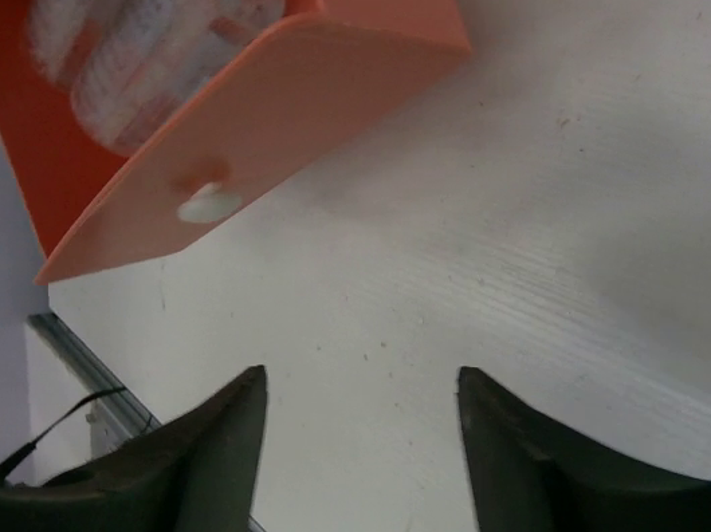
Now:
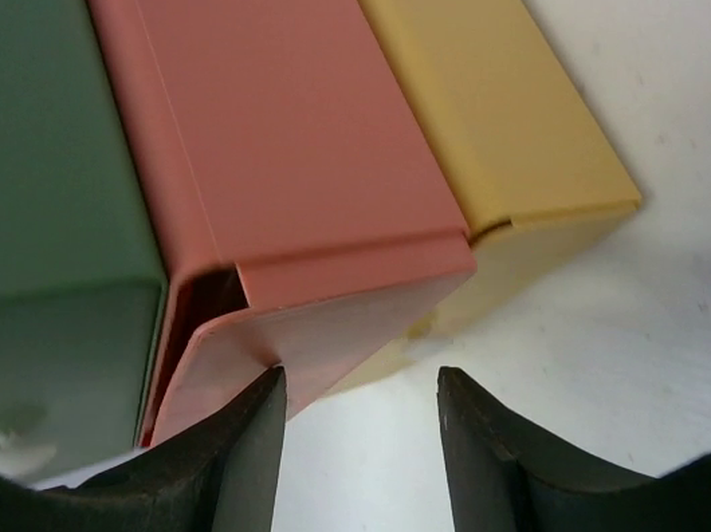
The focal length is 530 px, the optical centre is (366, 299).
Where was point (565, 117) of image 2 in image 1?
out of view
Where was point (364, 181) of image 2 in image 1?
out of view
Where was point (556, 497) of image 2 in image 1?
on the gripper
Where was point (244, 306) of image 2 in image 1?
out of view
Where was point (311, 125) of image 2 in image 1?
out of view
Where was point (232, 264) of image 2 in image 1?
out of view
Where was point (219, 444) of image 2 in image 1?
on the gripper
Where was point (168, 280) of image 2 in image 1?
out of view
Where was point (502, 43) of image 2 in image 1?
out of view
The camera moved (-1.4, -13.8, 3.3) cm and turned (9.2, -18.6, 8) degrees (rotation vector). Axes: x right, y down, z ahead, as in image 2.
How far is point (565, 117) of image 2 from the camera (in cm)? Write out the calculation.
In image 1: out of view, so can't triangulate
Depth by eye ≈ 16.2 cm
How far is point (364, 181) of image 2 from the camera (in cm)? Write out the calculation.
In image 1: out of view, so can't triangulate
Depth by eye ≈ 11.3 cm
